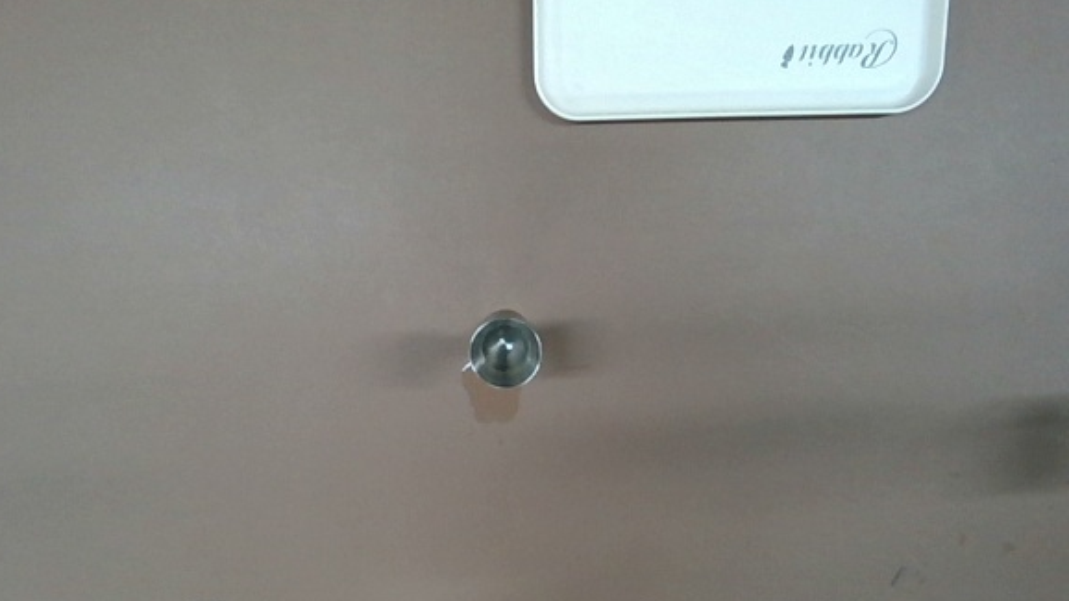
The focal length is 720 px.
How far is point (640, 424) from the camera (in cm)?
59.7
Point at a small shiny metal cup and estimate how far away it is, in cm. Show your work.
Position in the image: (503, 344)
Endpoints: (479, 326), (532, 378)
Apparent size = √((532 − 479)² + (378 − 326)²) = 74 px
True size ≈ 5.3 cm
Depth = focal length × true size / apparent size = 720 × 5.3 / 74 = 51.6 cm
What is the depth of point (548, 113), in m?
0.555
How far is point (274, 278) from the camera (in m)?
0.578
